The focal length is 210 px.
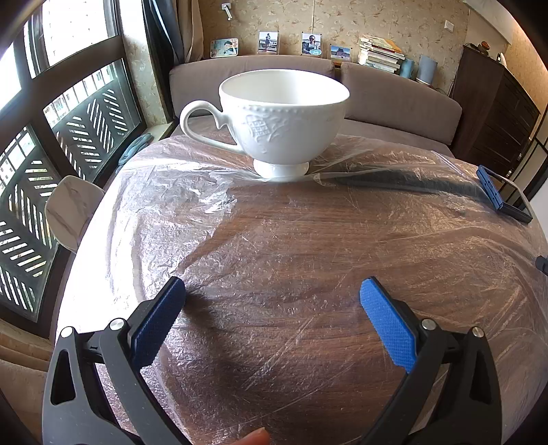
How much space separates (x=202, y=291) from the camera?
0.347 feet

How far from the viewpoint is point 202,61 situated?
2.810 feet

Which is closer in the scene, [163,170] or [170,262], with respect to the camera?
[170,262]

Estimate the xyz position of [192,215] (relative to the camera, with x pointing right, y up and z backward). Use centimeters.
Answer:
(-5.4, 0.6, -13.5)

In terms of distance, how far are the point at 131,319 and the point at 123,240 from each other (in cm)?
7.9

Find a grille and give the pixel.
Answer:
(37,170)

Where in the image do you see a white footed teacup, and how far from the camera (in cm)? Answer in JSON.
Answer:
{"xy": [281, 120], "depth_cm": 9.4}

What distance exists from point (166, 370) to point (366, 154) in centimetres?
22.3

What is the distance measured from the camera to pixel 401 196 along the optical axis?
148mm

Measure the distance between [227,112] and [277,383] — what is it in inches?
5.57

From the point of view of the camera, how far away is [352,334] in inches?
3.65

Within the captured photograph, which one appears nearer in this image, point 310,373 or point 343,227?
point 310,373

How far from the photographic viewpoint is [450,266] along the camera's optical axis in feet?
0.366

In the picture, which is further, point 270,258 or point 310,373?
point 270,258

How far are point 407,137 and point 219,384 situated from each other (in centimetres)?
139.2

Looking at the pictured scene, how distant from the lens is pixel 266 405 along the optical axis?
72 mm

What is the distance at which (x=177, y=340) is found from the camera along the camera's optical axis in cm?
8.9

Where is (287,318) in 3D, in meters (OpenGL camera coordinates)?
(0.008, -0.048, -0.099)

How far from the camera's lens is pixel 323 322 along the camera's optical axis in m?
0.097
